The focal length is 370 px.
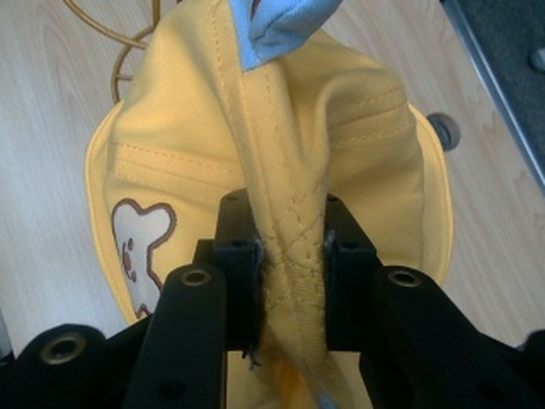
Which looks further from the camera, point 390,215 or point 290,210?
point 390,215

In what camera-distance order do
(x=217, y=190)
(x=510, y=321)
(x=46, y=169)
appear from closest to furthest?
1. (x=217, y=190)
2. (x=46, y=169)
3. (x=510, y=321)

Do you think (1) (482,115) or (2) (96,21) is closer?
(2) (96,21)

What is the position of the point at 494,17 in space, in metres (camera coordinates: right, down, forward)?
(0.749, -0.633, 1.315)

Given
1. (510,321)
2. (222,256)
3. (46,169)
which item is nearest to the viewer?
(222,256)

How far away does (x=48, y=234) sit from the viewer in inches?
13.94

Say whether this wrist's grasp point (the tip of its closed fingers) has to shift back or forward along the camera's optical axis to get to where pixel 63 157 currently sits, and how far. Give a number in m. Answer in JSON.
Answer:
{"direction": "forward", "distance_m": 0.258}

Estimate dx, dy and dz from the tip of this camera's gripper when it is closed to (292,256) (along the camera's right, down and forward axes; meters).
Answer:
(0.005, 0.005, -0.027)

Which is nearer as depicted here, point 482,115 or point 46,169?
point 46,169

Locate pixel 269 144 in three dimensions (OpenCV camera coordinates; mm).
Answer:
(-1, -14, 84)

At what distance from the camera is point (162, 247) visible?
4.76 inches

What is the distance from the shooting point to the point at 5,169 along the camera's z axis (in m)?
0.357

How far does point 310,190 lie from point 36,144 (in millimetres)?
385

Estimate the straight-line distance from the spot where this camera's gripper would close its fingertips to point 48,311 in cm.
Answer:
33.0

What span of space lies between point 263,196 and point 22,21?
1.495 ft

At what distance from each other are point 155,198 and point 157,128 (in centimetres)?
2.5

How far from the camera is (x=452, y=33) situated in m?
0.494

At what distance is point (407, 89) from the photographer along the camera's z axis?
1.534 feet

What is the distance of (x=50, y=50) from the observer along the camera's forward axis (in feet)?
1.270

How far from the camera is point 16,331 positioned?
1.091 ft

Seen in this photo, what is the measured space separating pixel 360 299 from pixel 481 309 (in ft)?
1.392

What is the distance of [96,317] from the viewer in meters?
0.350

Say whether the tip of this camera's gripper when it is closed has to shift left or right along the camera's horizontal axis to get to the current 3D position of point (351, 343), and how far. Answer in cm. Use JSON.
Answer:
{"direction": "right", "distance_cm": 1.8}

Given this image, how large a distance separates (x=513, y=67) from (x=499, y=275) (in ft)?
3.720

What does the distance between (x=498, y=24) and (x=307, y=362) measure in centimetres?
157.5

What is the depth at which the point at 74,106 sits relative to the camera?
38.2cm

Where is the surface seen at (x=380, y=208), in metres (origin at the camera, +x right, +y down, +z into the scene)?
(0.045, 0.002, 0.159)
